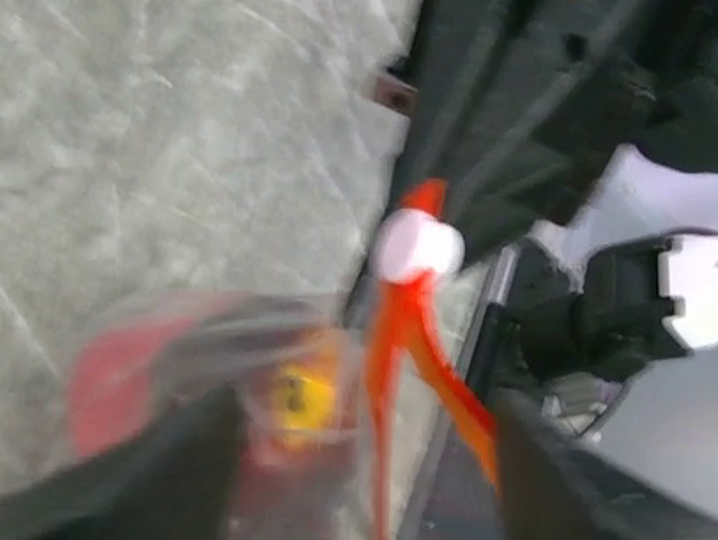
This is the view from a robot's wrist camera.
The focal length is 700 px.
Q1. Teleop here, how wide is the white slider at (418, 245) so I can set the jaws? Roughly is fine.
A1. 2 centimetres.

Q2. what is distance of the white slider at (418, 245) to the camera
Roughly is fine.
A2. 15 centimetres.

